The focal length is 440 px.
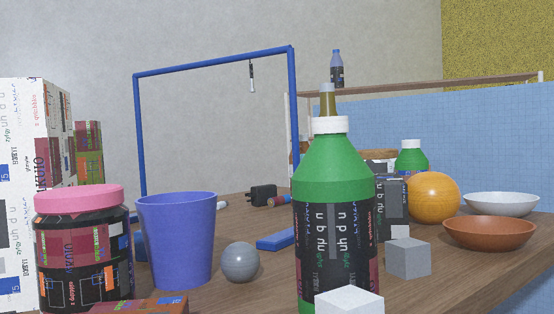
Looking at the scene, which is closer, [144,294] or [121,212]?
[121,212]

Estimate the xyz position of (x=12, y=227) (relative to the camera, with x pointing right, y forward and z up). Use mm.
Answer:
(-232, 389, -62)

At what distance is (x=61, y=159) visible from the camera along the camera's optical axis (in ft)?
1.477

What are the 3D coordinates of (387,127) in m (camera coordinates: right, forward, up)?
(0.267, 1.068, 0.070)

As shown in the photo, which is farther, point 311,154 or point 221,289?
point 221,289

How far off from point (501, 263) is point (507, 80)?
1337 millimetres

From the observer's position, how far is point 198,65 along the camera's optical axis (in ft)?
2.254

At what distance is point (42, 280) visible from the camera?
0.338 metres

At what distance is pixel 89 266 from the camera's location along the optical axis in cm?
33.4

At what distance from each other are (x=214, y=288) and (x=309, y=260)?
0.132m

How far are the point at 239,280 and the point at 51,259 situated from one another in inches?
6.66

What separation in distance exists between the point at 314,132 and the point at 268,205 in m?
0.511

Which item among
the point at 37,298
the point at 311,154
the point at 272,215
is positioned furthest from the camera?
the point at 272,215

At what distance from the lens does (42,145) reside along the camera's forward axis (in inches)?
15.45

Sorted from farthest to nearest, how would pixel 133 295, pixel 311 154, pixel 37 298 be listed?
pixel 37 298
pixel 133 295
pixel 311 154

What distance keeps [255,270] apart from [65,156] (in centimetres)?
23.6

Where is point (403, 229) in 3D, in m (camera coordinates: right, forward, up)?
(0.156, 0.548, -0.090)

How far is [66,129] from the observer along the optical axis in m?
0.489

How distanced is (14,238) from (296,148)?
342 mm

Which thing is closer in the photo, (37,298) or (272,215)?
(37,298)

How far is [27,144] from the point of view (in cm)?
38.9

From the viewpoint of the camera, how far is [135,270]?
0.499 metres

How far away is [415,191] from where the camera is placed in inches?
24.29
